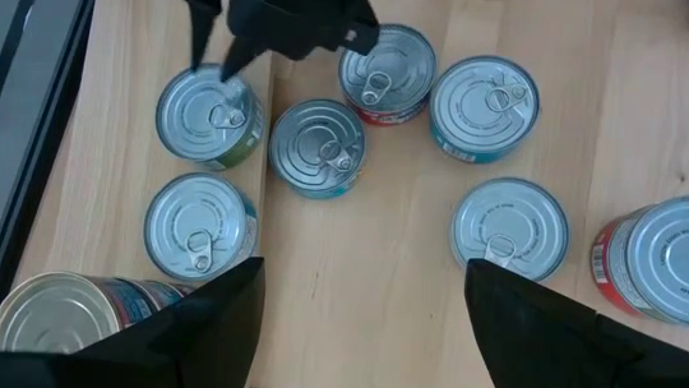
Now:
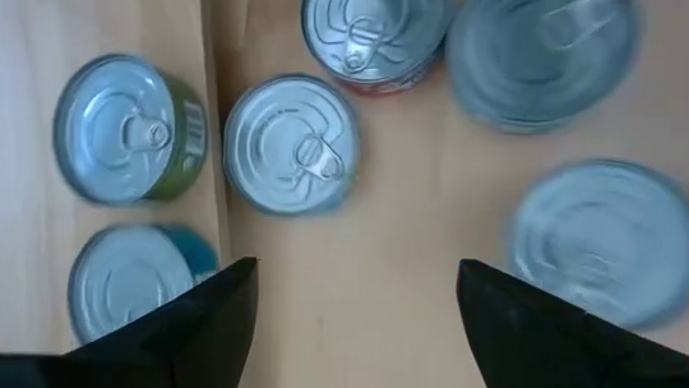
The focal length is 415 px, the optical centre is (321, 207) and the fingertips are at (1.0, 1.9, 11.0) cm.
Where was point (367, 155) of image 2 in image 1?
[368, 160]
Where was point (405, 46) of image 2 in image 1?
[402, 95]
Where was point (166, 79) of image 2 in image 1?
[247, 86]
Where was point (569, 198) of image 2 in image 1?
[494, 200]
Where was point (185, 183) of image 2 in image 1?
[243, 156]
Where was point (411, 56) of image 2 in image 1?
[406, 101]
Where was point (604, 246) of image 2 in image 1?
[513, 232]
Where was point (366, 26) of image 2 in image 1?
[380, 78]
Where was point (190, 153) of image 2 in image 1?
[253, 136]
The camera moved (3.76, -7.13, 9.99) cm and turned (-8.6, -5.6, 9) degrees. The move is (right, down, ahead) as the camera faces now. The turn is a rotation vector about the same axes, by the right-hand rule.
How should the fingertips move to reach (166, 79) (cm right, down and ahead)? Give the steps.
Match in image 1: (247, 86)
Lens distortion: small
With the camera's turn undone = (247, 86) rotated by (8.6, 5.6, -9) degrees = (262, 28)
Shift in x = 262 - 166 = 96 px
Pixels from centre = 262 - 321 = -59 px
Depth = (focal length · move right - pixels from centre · move ahead) / shift = (415 · 3.76 - (-59) · 9.99) / 96 = (1560.4 - (-589.41)) / 96 = 2149.81 / 96 = 22.4 cm
Right of the camera = (x - centre x) · depth / focal length = (166 - 321) · 22.4 / 415 = -8.4 cm
Down from the camera = (y - centre y) · depth / focal length = (79 - 207) · 22.4 / 415 = -6.9 cm
From the fingertips = (right, down, depth) - fingertips = (-8.4, -6.9, 22.4) - (1.0, 1.9, 11.0) = (-9.4, -8.8, 11.4) cm
Is that point where the fingertips would close? no
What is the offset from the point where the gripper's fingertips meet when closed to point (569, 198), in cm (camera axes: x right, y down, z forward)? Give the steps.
Match in image 1: (494, 200)
Lens distortion: small
With the camera's turn undone = (494, 200) rotated by (8.6, 5.6, -9) degrees = (539, 103)
Shift in y = 103 - 198 = -95 px
Pixels from centre = 103 - 207 = -104 px
Depth = (focal length · move down - pixels from centre · move ahead) / shift = (415 · (-7.13) - (-104) · 9.99) / (-95) = (-2958.95 - (-1038.96)) / (-95) = -1919.99 / (-95) = 20.2 cm
Right of the camera = (x - centre x) · depth / focal length = (569 - 321) · 20.2 / 415 = 12.1 cm
Down from the camera = (y - centre y) · depth / focal length = (198 - 207) · 20.2 / 415 = -0.4 cm
From the fingertips = (right, down, depth) - fingertips = (12.1, -0.4, 20.2) - (1.0, 1.9, 11.0) = (11.1, -2.3, 9.2) cm
Is that point where the fingertips would close? no
